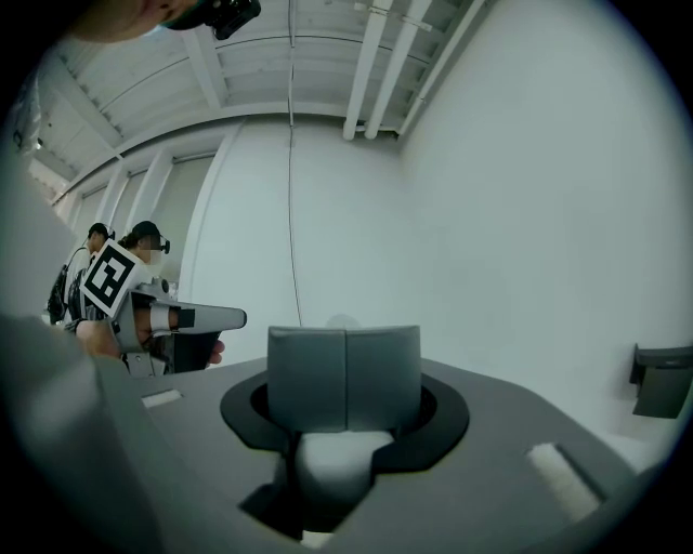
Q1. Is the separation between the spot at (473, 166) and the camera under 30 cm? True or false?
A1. false

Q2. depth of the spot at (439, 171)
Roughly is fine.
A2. It's roughly 76 cm from the lens.

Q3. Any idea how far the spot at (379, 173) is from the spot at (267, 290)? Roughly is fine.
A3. The distance is about 112 cm.

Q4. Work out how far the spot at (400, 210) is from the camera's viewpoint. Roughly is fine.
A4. The spot at (400, 210) sits about 108 cm away.

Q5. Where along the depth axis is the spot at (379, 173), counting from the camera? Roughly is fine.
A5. 111 cm or so.

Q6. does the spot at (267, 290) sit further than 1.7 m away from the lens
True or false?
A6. false

